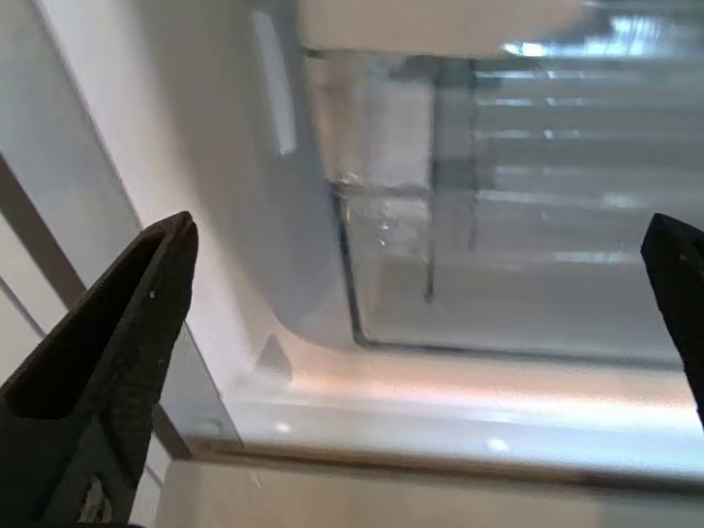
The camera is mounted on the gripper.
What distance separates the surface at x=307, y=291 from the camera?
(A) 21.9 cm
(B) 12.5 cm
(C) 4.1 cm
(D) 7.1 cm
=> (A)
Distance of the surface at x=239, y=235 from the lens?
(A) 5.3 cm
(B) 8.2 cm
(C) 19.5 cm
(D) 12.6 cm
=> (C)
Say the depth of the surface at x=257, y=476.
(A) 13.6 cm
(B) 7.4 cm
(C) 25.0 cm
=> (C)
